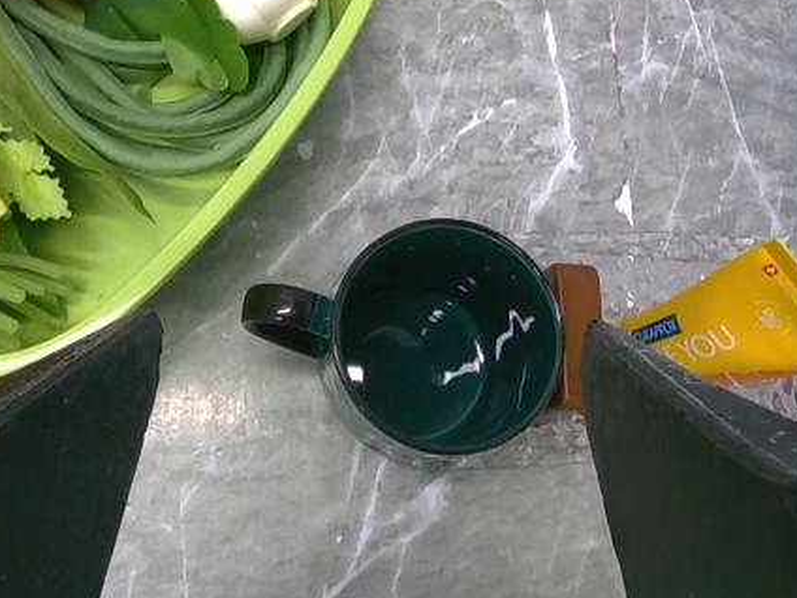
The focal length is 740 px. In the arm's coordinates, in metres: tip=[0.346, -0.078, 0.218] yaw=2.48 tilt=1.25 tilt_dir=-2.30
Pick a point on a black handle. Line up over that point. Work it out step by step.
Black handle: pixel (284, 316)
Where the gripper would land: (295, 441)
Error right in the image ≈ -0.012 m
Error up in the image ≈ 0.037 m
Image right, in the arm's axes = (cos(yaw), sin(yaw)) = (cos(2.48), sin(2.48)) = (-0.789, 0.614)
Image up, in the arm's axes = (-sin(yaw), cos(yaw)) = (-0.614, -0.789)
Move = error right × image right + error up × image up = -0.012 × (-0.789, 0.614) + 0.037 × (-0.614, -0.789) = (-0.013, -0.037) m
New position = tip + move = (0.346, -0.078) + (-0.013, -0.037) = (0.333, -0.115) m
Length of the move = √((-0.013)² + (-0.037)²) = 0.039 m
Lined up already (within 0.02 m)? 0.039 ≥ 0.02, so no
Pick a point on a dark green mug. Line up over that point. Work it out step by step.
Dark green mug: pixel (435, 337)
Where the gripper would land: (295, 441)
Error right in the image ≈ 0.061 m
Error up in the image ≈ 0.049 m
Image right, in the arm's axes = (cos(yaw), sin(yaw)) = (cos(2.48), sin(2.48)) = (-0.789, 0.614)
Image up, in the arm's axes = (-sin(yaw), cos(yaw)) = (-0.614, -0.789)
Move = error right × image right + error up × image up = 0.061 × (-0.789, 0.614) + 0.049 × (-0.614, -0.789) = (-0.078, -0.001) m
New position = tip + move = (0.346, -0.078) + (-0.078, -0.001) = (0.268, -0.079) m
Length of the move = √((-0.078)² + (-0.001)²) = 0.078 m
Lined up already (within 0.02 m)? 0.078 ≥ 0.02, so no
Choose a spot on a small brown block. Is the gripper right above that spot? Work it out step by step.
Small brown block: pixel (574, 281)
Where the gripper would land: (295, 441)
Error right in the image ≈ 0.101 m
Error up in the image ≈ 0.057 m
Image right, in the arm's axes = (cos(yaw), sin(yaw)) = (cos(2.48), sin(2.48)) = (-0.789, 0.614)
Image up, in the arm's axes = (-sin(yaw), cos(yaw)) = (-0.614, -0.789)
Move = error right × image right + error up × image up = 0.101 × (-0.789, 0.614) + 0.057 × (-0.614, -0.789) = (-0.115, 0.017) m
New position = tip + move = (0.346, -0.078) + (-0.115, 0.017) = (0.231, -0.061) m
Length of the move = √((-0.115)² + 0.017²) = 0.116 m
Lined up (within 0.02 m)? 0.116 ≥ 0.02, so no
